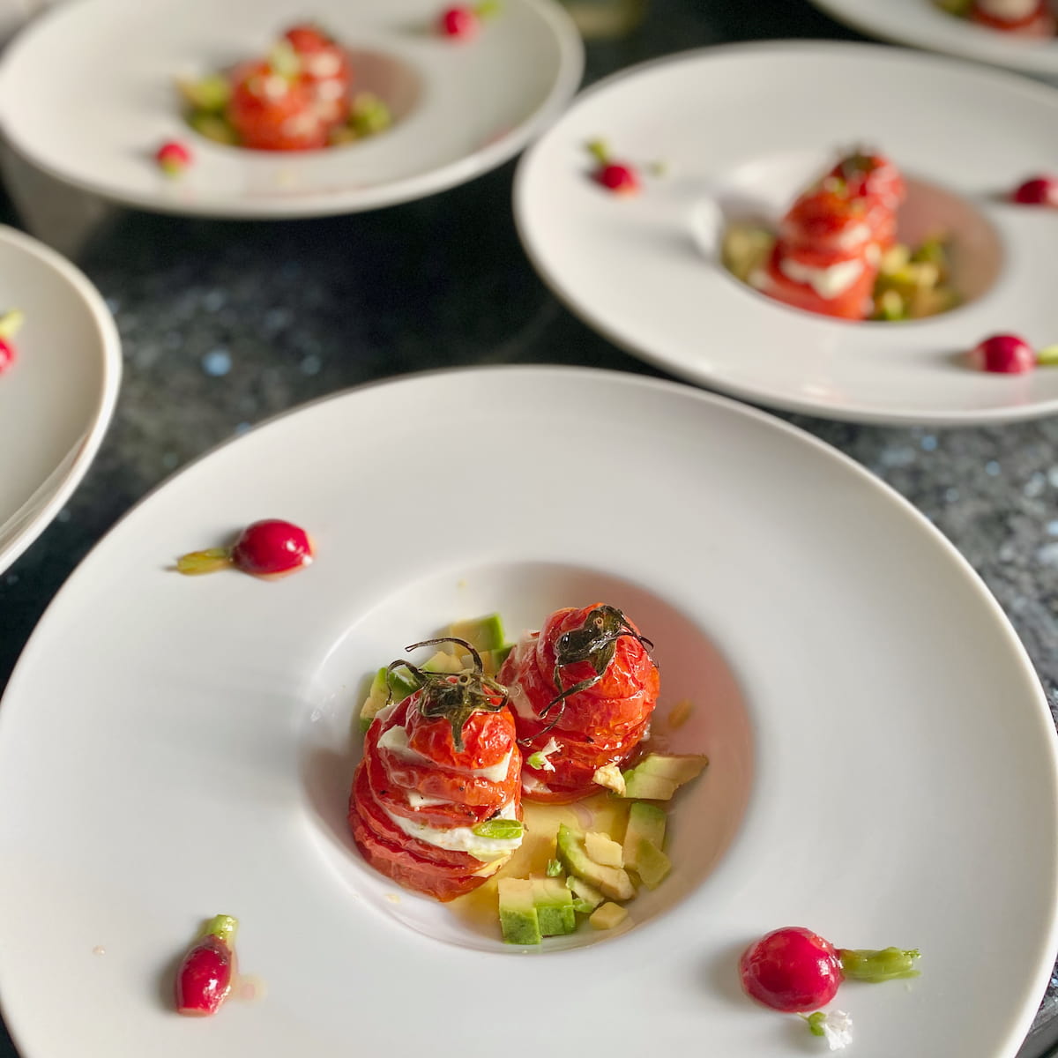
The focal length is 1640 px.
Input: Please tell me the depth of the tomato stack on plate at (438,794) as seen from the camera.
Output: 41.1 centimeters
Input: What width must the gripper clear to close on the diced avocado at (662,776)?
Output: 1.3 centimeters
Input: What would the diced avocado at (662,776) measure tip to tip?
Output: 2.4 centimeters
Input: To pick up the tomato stack on plate at (438,794), how wide is it across?
Output: 4.3 centimeters
Input: Report the point-to-point distance between the green avocado piece at (589,868) and the diced avocado at (662,776).
Output: 3.6 centimeters
